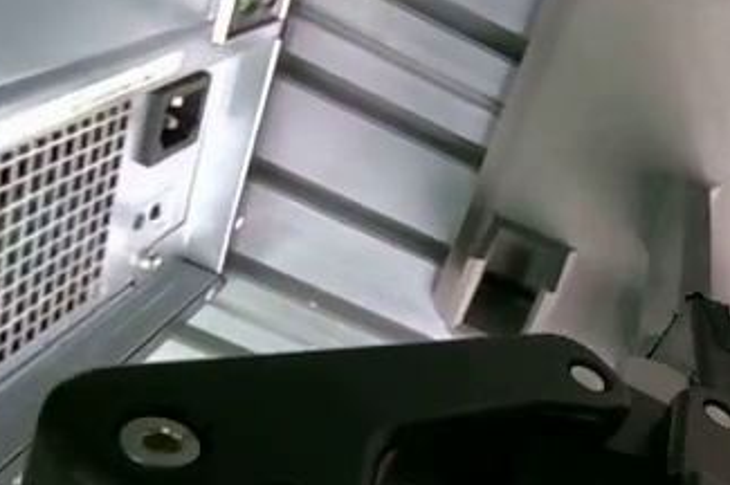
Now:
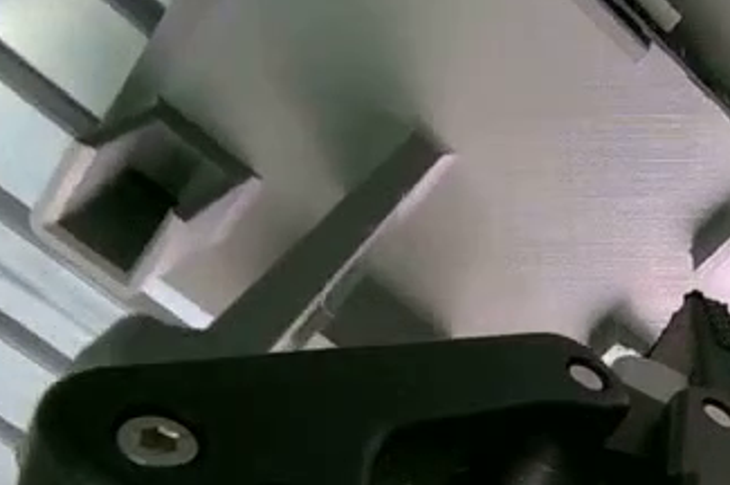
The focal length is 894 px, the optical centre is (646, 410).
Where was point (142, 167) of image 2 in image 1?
[493, 268]
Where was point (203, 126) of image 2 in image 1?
[527, 225]
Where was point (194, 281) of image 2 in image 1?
hidden
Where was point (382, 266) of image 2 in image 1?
hidden
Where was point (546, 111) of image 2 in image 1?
out of view
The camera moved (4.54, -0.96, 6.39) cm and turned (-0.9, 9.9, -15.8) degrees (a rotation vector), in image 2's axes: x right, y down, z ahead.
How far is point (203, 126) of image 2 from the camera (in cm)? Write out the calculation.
Same point in image 1: (527, 225)
Lens distortion: small
Corrected for the turn = (527, 225) rotated by (0.9, -9.9, 15.8) degrees = (426, 156)
Parallax in x = 426 - 203 = 223 px
Pixels from centre = 426 - 646 = -220 px
Depth = (focal length * move right - pixels from centre * move ahead) / parallax = (894 * 4.54 - (-220) * 6.39) / 223 = (4058.76 - (-1405.8)) / 223 = 5464.56 / 223 = 24.5 cm
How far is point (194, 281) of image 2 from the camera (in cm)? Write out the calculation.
Same point in image 1: hidden, so can't triangulate
Depth by eye: about 26.4 cm
